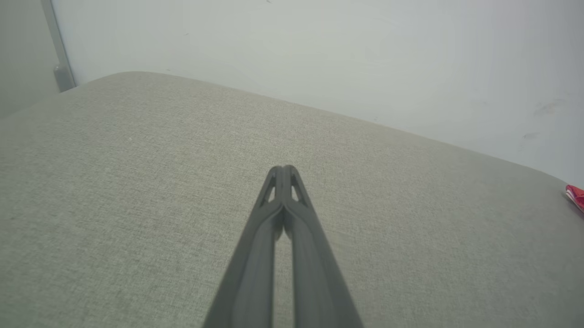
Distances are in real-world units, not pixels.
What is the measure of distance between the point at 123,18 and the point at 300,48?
1.656 feet

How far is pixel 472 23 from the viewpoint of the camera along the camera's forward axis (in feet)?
1.692

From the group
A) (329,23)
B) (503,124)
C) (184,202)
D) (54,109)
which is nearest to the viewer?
(184,202)

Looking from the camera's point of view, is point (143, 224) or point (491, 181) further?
point (491, 181)

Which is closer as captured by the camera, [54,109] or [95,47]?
[54,109]

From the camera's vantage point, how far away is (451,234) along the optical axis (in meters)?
0.255

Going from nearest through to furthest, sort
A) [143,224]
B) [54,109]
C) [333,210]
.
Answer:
[143,224] → [333,210] → [54,109]

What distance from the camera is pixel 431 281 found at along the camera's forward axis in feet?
0.685

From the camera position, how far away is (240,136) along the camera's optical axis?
0.319 metres

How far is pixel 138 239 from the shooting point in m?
0.182

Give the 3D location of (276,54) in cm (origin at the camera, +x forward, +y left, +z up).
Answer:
(60.7, 4.2, 28.3)

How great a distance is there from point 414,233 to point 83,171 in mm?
360

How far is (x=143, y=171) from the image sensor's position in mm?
235

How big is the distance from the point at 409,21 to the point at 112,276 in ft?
2.300

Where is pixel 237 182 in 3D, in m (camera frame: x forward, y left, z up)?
(0.250, 0.062, -0.028)

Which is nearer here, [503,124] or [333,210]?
[333,210]

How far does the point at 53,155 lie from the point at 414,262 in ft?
1.311

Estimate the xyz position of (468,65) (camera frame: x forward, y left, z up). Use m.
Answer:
(0.569, -0.466, 0.245)

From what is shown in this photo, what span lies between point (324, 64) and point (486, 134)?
55.0cm

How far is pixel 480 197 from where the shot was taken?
32.7 cm

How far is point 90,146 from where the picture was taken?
0.248 metres

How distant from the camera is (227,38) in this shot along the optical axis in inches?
23.52

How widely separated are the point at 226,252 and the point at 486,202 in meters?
0.365
